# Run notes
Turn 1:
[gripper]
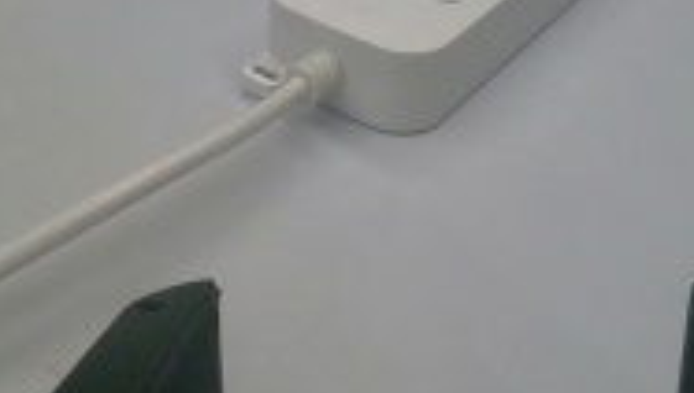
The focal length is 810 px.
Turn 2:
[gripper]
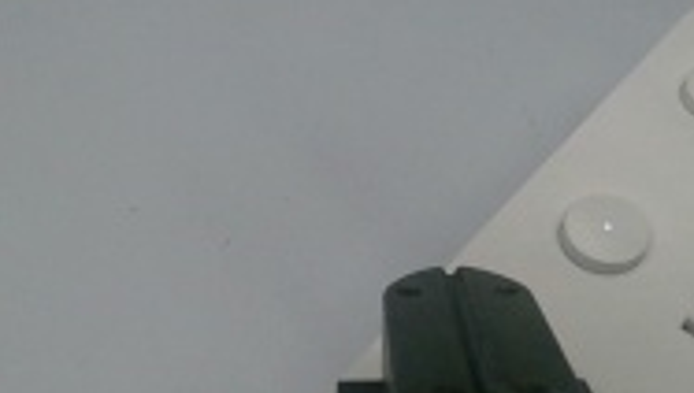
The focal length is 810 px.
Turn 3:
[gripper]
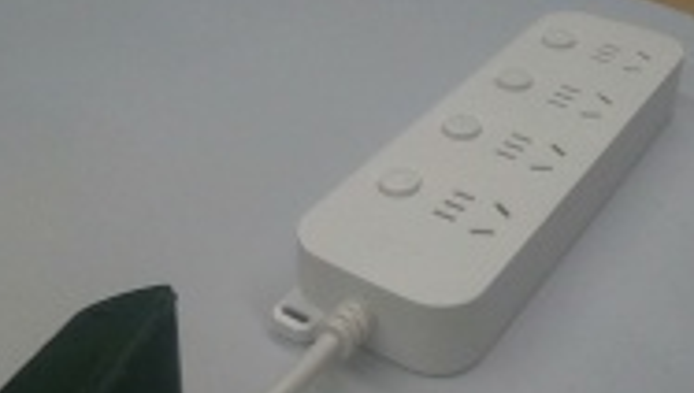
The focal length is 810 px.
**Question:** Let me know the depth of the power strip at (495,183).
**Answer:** 10.9 inches

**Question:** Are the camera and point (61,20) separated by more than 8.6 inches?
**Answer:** yes

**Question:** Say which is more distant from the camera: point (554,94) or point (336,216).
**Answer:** point (554,94)

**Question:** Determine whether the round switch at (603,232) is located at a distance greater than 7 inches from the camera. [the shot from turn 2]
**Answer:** no

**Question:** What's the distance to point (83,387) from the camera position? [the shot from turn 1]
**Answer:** 3.0 inches

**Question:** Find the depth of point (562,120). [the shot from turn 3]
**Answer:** 12.2 inches

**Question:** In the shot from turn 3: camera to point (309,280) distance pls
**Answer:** 10.2 inches

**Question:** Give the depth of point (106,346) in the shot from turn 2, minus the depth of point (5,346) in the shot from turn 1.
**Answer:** -1.5 inches

